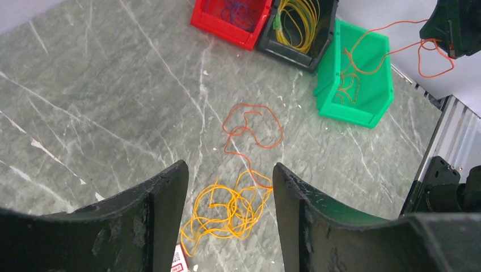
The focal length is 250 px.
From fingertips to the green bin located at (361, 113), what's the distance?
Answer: 385 mm
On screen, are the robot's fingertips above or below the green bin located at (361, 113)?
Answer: below
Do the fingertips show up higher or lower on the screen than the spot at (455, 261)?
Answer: higher
